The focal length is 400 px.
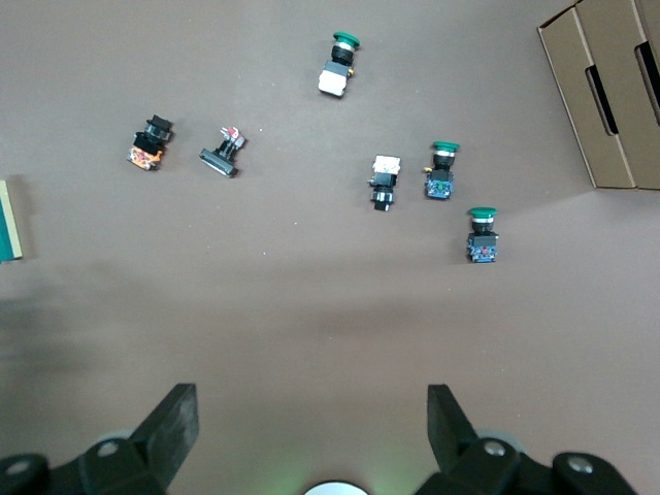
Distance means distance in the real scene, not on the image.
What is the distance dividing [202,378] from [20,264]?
0.342 meters

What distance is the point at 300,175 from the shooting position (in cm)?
58.5

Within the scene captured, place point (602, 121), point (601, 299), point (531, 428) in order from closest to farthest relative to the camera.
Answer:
point (602, 121), point (601, 299), point (531, 428)

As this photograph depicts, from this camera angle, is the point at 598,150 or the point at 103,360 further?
the point at 103,360

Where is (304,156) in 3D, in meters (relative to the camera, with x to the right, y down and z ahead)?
(-0.040, -0.135, 0.579)

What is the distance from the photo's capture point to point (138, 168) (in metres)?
0.593

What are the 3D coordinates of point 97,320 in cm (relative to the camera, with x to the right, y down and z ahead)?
(-38.0, 11.5, 64.0)

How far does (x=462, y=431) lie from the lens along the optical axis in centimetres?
11.4

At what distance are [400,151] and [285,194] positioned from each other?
0.587ft

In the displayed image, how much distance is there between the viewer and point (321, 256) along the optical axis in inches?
23.83

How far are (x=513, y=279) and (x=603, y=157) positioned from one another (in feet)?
0.669

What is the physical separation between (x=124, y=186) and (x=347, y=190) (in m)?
0.336

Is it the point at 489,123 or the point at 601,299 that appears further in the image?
the point at 601,299

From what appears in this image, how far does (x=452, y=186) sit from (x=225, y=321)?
1.310 ft

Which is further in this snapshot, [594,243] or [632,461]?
[632,461]

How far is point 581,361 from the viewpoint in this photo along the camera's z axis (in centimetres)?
61.8

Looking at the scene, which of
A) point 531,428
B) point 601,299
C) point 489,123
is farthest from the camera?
point 531,428

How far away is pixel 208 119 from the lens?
0.575m

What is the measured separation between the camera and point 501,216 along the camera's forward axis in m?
0.583

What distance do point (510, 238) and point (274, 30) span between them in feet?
1.479

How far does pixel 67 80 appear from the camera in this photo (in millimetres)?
574

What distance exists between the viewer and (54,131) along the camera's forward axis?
23.15 inches

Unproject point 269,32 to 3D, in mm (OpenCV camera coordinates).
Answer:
(-87, -301, 551)
